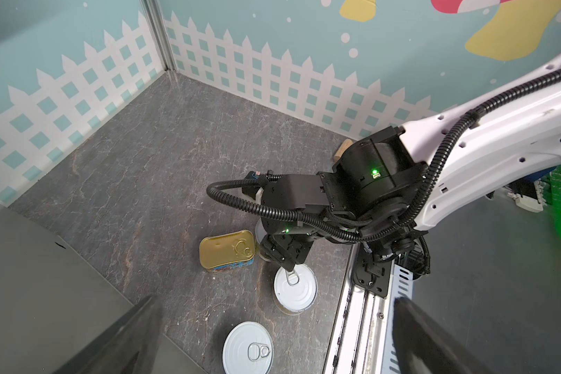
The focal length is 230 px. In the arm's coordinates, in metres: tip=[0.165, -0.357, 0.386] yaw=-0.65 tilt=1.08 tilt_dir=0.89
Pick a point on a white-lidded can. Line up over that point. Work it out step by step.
White-lidded can: pixel (247, 348)
Where the gripper would land: (261, 343)
Error right in the image ≈ -0.020 m
Error up in the image ≈ -0.005 m
Image right, in the arm's axes = (cos(yaw), sin(yaw)) = (cos(-0.65), sin(-0.65)) = (0.796, -0.605)
Image up, in the arm's axes = (-sin(yaw), cos(yaw)) = (0.605, 0.796)
Move = error right · image right + error up · image up = -0.020 · (0.796, -0.605) + (-0.005) · (0.605, 0.796) = (-0.019, 0.008) m
Goal = tip + move = (0.165, -0.357) + (-0.019, 0.008) = (0.146, -0.349) m
Distance to move = √((-0.019)² + 0.008²) = 0.021 m
Lined up before the move (within 0.02 m)? 0.021 ≥ 0.02, so no
